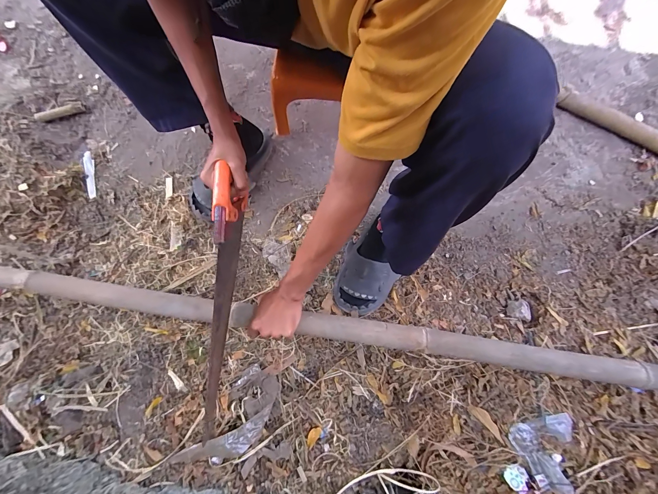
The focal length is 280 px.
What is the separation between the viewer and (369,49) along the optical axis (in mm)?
228

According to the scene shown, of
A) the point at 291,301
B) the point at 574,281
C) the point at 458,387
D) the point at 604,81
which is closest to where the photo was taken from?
the point at 291,301

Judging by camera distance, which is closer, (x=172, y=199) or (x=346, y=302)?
(x=346, y=302)

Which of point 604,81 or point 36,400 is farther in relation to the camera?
point 604,81

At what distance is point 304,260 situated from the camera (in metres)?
0.49

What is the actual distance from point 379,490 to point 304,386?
10.90 inches

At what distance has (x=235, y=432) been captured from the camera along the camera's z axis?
0.55 m

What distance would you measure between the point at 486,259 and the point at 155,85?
0.88 meters

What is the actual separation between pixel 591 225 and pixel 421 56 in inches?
34.29

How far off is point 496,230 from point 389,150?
62.4cm

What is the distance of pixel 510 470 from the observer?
58.4cm

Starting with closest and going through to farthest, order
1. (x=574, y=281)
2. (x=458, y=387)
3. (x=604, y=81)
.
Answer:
(x=458, y=387), (x=574, y=281), (x=604, y=81)

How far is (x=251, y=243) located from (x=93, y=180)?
522 mm

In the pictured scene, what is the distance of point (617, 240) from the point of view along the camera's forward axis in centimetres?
76.6

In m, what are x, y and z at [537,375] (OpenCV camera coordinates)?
(0.454, 0.280, 0.619)

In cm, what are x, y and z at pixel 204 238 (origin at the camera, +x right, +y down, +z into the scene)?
(-34.0, -2.2, 77.6)

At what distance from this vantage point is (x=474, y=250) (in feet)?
2.50

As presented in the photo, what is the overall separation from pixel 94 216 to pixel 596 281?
137.8 centimetres

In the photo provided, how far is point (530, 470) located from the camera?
0.57 meters

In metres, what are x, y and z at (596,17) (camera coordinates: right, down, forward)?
(0.910, -0.781, 0.966)

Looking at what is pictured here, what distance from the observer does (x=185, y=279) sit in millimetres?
715

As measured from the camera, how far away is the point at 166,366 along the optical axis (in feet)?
2.03

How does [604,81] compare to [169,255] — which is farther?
[604,81]
